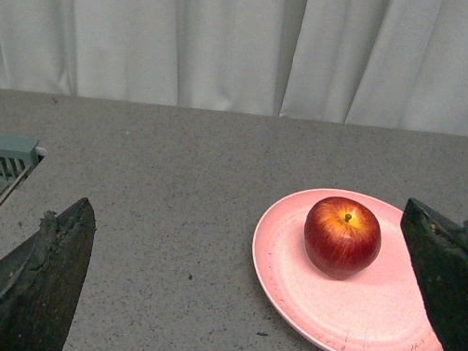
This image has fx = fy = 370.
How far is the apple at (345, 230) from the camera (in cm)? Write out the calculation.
Actual size ~ 8.3 cm
Edges: (313, 263), (367, 208)
Apparent size = sqrt((367 - 313)**2 + (263 - 208)**2) = 77 px
Distance = focal length * actual size / apparent size = 370 * 8.3 / 77 = 39.9 cm
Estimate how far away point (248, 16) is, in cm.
62.7
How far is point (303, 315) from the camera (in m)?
0.373
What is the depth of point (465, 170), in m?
0.613
